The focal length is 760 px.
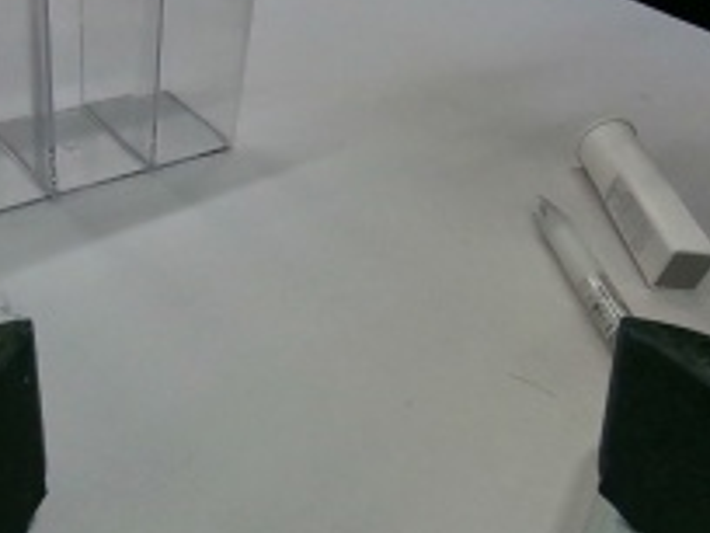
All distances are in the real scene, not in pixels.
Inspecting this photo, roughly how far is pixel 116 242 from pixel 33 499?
177mm

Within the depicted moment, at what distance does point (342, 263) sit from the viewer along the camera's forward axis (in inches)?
10.78

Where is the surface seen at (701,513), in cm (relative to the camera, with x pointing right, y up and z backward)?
(3.8, -2.7, -8.6)

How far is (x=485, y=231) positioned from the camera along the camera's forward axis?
1.019 ft

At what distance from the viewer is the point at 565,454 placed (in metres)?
0.226

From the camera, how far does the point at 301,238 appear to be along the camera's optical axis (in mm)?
280

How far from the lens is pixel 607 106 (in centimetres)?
43.8

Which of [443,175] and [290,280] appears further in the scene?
[443,175]

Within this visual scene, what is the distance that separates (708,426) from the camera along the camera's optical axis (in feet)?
0.279

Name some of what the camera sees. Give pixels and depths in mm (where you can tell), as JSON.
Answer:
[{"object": "small white tube", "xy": [649, 203], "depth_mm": 312}, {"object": "clear pen", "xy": [582, 263]}]

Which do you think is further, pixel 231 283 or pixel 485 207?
pixel 485 207

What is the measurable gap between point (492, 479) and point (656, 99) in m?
0.318

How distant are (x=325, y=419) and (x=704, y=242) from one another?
167mm

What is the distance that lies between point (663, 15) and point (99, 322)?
520 millimetres

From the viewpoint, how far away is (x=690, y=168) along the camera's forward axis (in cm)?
39.5

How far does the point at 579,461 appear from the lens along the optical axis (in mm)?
224

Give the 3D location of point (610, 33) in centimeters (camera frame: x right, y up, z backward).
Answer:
(17.0, 15.7, -54.3)

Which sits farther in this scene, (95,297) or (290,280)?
(290,280)
